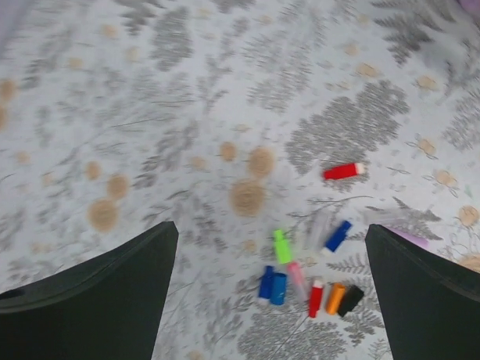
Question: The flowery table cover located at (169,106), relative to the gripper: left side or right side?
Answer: left

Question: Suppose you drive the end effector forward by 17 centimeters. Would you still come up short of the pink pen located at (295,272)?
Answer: no

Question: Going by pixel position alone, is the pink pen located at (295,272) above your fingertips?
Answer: no

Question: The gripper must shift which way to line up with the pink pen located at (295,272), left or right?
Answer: right

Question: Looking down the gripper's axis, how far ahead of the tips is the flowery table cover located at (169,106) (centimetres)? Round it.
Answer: 23

